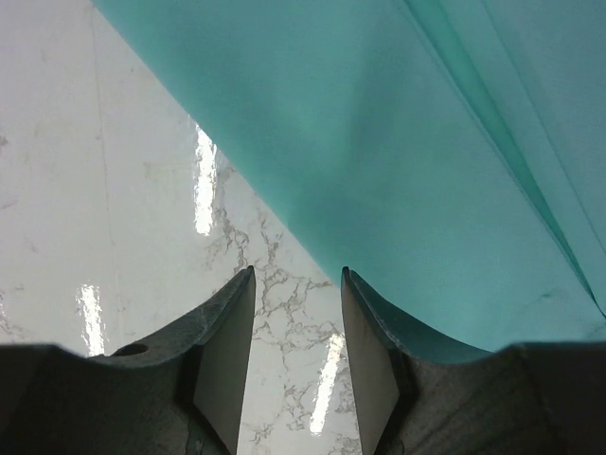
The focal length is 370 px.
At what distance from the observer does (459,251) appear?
186 millimetres

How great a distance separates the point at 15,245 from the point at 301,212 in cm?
17.1

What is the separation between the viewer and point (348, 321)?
129mm

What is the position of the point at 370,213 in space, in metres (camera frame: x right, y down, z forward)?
(0.034, -0.007, 0.183)

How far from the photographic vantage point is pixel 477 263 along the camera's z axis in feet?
0.616

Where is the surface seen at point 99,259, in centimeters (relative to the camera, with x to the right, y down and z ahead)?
(-11.6, 1.8, 21.1)

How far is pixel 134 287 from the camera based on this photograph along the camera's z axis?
0.217 m

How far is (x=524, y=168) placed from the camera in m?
0.166

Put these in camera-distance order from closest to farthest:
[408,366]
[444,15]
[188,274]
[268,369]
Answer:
[408,366]
[444,15]
[188,274]
[268,369]

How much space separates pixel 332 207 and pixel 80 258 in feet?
0.490

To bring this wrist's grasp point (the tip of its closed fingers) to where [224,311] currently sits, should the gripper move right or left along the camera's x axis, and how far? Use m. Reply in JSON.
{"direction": "left", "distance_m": 0.019}

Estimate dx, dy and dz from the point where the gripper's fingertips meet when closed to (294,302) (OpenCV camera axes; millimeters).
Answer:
(-2, 21, 60)

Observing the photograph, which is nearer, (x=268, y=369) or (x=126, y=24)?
(x=126, y=24)

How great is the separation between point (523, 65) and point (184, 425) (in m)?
0.173

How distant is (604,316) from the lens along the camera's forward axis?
19.3 centimetres

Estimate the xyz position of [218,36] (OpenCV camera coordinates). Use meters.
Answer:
(-0.035, -0.082, 0.157)

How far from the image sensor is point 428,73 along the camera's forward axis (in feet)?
0.508

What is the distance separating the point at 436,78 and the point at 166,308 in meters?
0.189

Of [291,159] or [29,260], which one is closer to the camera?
[291,159]

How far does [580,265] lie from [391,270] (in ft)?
0.305

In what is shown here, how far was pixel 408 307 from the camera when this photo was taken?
203 mm

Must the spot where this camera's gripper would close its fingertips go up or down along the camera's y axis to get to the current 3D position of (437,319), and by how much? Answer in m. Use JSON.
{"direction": "down", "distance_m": 0.030}

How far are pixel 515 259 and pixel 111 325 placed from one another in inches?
9.33

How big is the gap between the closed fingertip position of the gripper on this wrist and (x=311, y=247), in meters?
0.047

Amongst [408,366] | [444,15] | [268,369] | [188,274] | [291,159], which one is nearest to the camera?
[408,366]

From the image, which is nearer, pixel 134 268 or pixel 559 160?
pixel 559 160

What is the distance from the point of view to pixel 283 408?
0.245 metres
